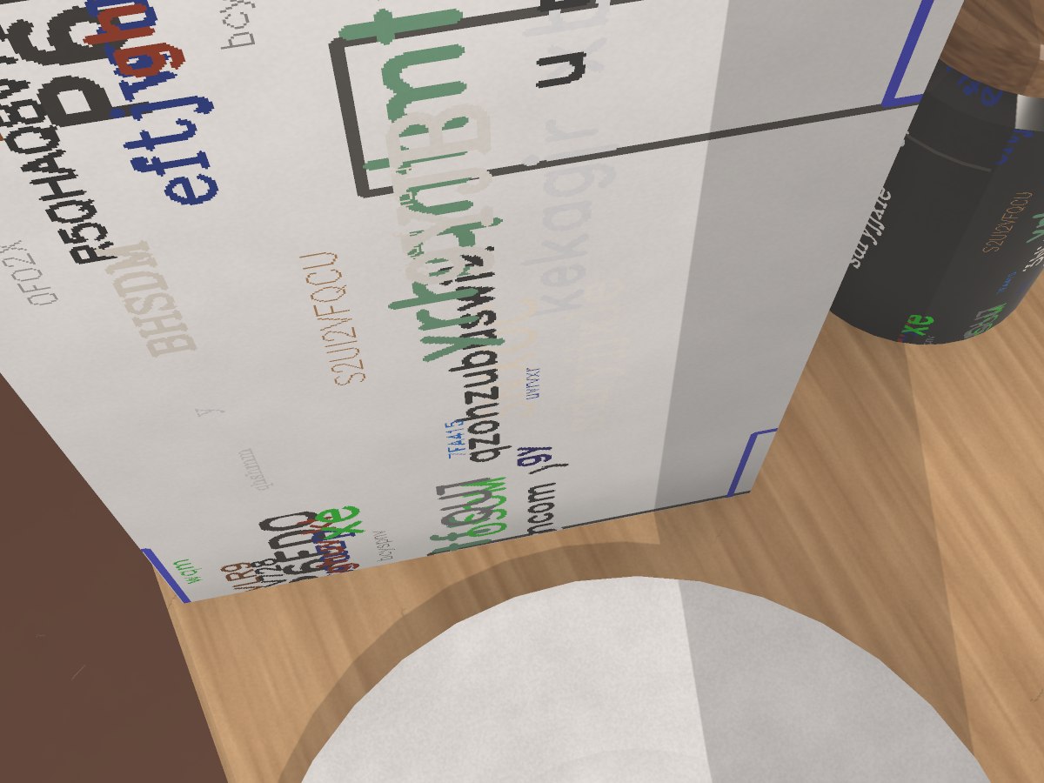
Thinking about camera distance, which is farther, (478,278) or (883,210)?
(883,210)

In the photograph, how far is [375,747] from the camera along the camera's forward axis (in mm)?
301

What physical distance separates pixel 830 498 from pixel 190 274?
20.3 cm

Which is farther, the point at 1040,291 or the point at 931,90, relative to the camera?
the point at 1040,291

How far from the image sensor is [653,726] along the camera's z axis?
0.314 meters

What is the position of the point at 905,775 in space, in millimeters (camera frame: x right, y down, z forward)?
(89, 89, 300)

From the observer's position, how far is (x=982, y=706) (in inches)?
12.69

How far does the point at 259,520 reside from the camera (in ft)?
0.965

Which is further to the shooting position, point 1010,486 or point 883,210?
point 1010,486

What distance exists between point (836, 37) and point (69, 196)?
0.356 feet

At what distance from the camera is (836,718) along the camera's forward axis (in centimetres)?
30.7

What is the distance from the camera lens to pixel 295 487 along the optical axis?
28.2 cm

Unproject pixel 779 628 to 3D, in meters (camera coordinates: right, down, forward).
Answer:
(0.062, 0.057, 0.311)

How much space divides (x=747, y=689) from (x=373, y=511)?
0.326ft

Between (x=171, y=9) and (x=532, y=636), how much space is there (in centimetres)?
19.6

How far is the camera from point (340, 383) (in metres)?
0.243

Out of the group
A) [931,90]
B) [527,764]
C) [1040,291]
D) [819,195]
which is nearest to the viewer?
[819,195]

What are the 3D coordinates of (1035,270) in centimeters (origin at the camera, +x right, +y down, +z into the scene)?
(13.4, -3.2, 33.8)

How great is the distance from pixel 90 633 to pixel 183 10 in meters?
0.894

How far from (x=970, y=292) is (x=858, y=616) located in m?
0.088

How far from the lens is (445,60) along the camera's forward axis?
0.554 feet

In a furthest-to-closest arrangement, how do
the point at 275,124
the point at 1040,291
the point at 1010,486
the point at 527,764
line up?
the point at 1040,291
the point at 1010,486
the point at 527,764
the point at 275,124

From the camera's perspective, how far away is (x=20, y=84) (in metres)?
0.157
